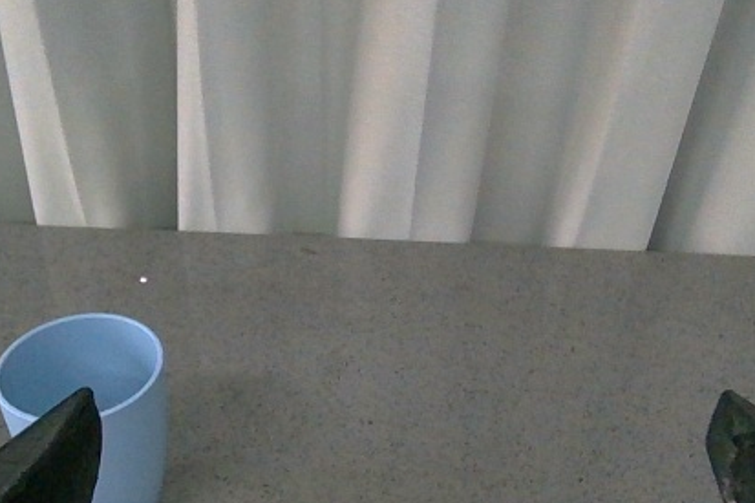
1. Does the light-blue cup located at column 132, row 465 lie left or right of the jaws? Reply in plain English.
Aligning the TCP with the light-blue cup located at column 132, row 465 requires a shift to the left.
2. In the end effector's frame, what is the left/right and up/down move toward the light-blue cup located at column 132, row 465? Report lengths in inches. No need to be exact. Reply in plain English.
To line the gripper up with the light-blue cup located at column 132, row 465 in its own frame, it should move 4 inches to the left and 8 inches down.
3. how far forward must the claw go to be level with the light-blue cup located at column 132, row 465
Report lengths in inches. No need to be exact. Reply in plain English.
Only counting the approach direction, the light-blue cup located at column 132, row 465 is forward of the fingertip plane by 7 inches.
